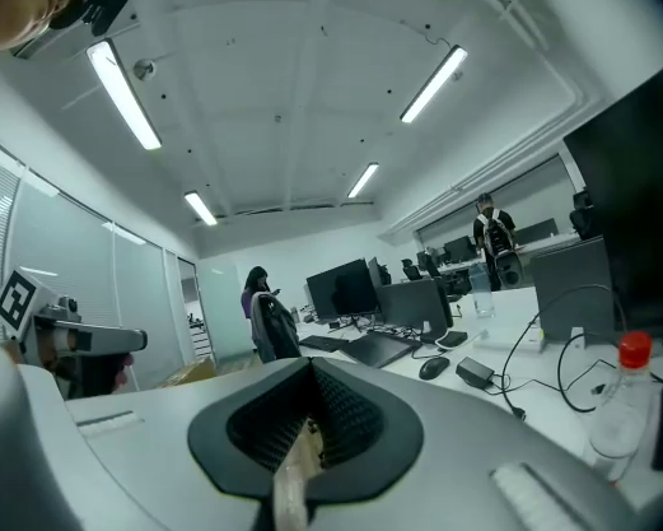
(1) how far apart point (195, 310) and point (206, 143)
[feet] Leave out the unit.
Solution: 11.3
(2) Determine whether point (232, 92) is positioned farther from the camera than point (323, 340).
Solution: Yep.
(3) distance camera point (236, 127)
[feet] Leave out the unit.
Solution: 7.4
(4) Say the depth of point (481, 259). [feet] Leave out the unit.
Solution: 9.9
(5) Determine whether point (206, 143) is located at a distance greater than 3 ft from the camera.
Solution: Yep.
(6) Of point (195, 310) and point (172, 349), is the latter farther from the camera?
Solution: Nope.
